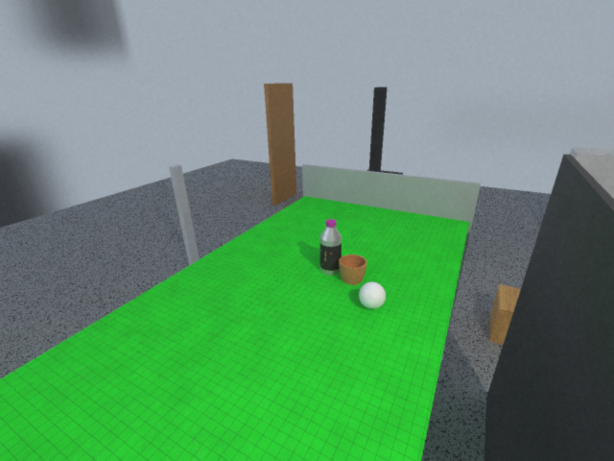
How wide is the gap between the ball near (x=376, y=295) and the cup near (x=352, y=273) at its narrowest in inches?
2.3 inches

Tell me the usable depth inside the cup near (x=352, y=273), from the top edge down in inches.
2.3 inches

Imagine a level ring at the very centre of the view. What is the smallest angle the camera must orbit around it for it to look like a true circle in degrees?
65 deg

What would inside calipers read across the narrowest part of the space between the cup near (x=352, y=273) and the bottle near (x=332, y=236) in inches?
0.4 inches

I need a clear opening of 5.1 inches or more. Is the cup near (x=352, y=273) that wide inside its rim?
no

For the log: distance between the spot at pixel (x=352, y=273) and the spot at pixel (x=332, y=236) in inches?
4.6 inches

